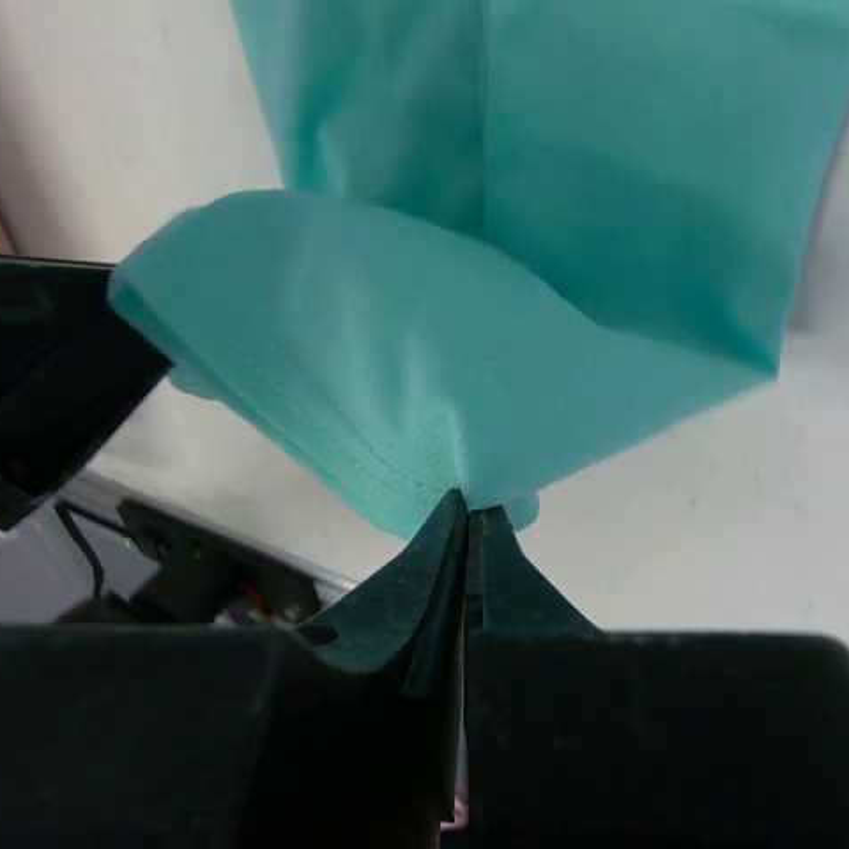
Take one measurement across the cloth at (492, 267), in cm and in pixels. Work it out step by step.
Actual span: about 20.4 cm
Opposite edges: (119, 267), (798, 267)
Span in the image = 798 - 119 = 679 px
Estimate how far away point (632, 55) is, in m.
0.207
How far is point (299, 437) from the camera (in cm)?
17.5
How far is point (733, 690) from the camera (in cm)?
3.2
